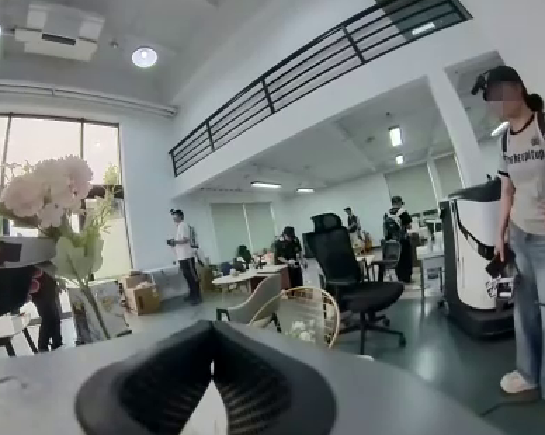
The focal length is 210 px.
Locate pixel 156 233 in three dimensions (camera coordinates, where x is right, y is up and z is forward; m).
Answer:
(-2.822, -0.414, 4.672)

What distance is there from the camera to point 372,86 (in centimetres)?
246.5

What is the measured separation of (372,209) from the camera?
20.712 feet

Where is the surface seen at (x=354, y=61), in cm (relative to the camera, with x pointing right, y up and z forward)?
(129.4, 219.8, 268.9)

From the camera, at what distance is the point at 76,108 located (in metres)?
3.24

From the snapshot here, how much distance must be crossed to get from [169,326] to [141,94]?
18.400 feet

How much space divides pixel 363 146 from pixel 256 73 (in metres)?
2.80

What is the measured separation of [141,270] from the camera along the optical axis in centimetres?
415.7

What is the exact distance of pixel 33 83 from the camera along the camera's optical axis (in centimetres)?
208.8

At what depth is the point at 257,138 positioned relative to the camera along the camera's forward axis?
11.622 ft

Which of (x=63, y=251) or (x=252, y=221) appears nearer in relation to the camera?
(x=63, y=251)

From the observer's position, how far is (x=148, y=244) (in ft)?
14.59

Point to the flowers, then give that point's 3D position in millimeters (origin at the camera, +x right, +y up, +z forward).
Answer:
(52, 194), at (-221, 25, 142)

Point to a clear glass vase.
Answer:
(99, 310)

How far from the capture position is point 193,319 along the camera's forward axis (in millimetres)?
3082

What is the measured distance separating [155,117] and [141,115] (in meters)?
0.44

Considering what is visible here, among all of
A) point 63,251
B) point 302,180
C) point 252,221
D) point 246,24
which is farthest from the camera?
point 252,221

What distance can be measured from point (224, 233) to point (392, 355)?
5.59 meters

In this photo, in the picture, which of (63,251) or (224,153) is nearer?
(63,251)
